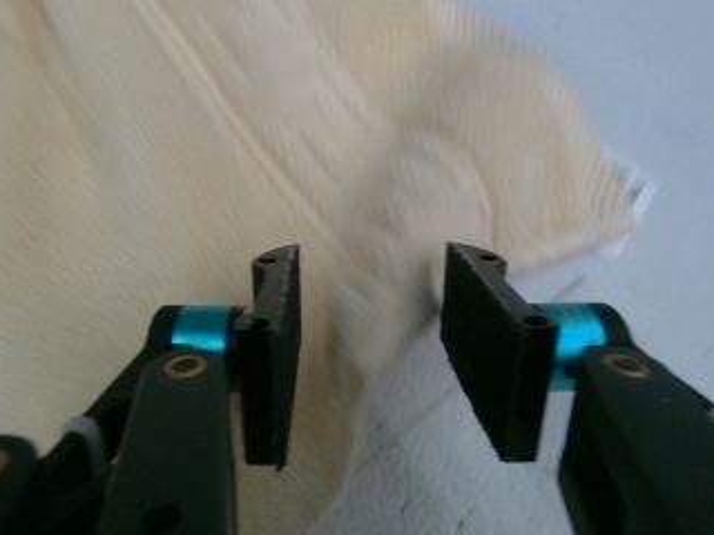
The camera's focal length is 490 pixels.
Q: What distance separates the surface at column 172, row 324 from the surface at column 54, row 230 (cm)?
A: ~8.7 cm
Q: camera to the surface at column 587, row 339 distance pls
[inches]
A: ~3.0 in
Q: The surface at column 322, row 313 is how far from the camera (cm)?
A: ~12.3 cm
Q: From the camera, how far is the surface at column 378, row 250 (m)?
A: ~0.121 m
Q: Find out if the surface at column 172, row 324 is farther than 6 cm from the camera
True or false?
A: true
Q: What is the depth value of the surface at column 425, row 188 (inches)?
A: ~5.1 in
